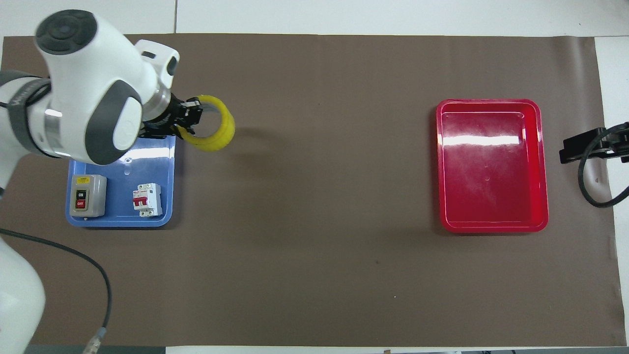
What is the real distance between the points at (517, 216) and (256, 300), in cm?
68.3
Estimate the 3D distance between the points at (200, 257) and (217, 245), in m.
0.051
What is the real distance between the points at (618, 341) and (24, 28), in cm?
172.2
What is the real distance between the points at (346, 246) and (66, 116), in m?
0.628
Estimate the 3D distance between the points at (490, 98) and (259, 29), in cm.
63.6
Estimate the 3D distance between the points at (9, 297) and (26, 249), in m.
0.685
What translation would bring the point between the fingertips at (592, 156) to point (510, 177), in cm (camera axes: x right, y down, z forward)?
7.3, 3.2, 33.9
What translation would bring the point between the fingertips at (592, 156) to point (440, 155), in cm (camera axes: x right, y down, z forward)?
-10.8, -2.3, 33.1
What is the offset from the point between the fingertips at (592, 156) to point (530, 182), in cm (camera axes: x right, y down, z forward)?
12.1, 4.6, 33.4
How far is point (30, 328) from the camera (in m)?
0.336
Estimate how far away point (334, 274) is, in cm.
83.6
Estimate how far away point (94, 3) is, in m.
0.918
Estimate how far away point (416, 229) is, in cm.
84.2
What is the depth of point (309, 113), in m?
0.877
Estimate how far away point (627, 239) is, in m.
0.841
